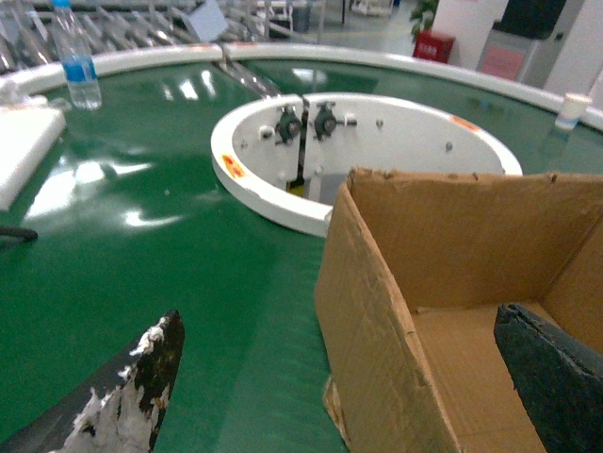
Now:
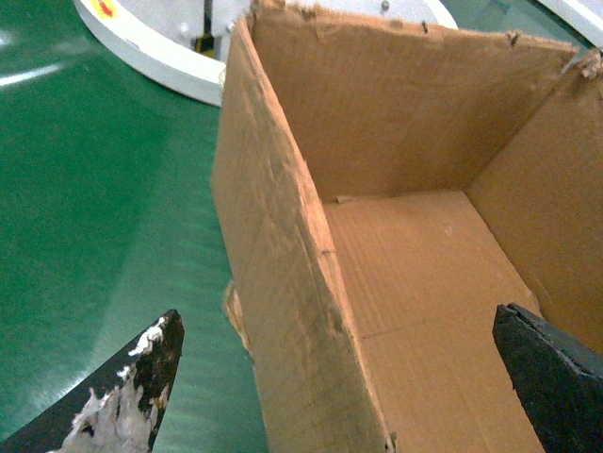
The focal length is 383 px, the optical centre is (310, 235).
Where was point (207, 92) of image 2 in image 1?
[307, 224]
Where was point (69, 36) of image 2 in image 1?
[209, 189]
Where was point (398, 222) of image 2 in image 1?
[474, 331]
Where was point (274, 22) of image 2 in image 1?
[365, 183]
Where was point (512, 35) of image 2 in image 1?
[550, 175]
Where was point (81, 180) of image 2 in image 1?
[214, 294]
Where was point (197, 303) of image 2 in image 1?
[300, 395]
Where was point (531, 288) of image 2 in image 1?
out of view
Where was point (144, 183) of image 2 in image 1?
[259, 296]
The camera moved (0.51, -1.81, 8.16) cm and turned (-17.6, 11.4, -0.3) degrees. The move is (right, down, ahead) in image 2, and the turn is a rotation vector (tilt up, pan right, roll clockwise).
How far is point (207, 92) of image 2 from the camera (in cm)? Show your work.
In image 1: (307, 224)
Lens distortion: small
Without the rotation = (307, 224) rotated by (17.6, -11.4, 0.3) degrees = (227, 99)
Shift in x = 227 - 207 = 20 px
Pixels from centre = 227 - 310 = -83 px
Depth = (focal length · move right - pixels from centre · move ahead) / shift = (383 · 0.51 - (-83) · 8.16) / 20 = (195.33 - (-677.28)) / 20 = 872.61 / 20 = 43.6 cm
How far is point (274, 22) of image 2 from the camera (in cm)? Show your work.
In image 1: (365, 183)
Lens distortion: small
Without the rotation = (365, 183) rotated by (17.6, -11.4, 0.3) degrees = (290, 55)
Shift in y = 55 - 22 = 33 px
Pixels from centre = 55 - 235 = -180 px
Depth = (focal length · move down - pixels from centre · move ahead) / shift = (383 · (-1.81) - (-180) · 8.16) / 33 = (-693.23 - (-1468.8)) / 33 = 775.57 / 33 = 23.5 cm
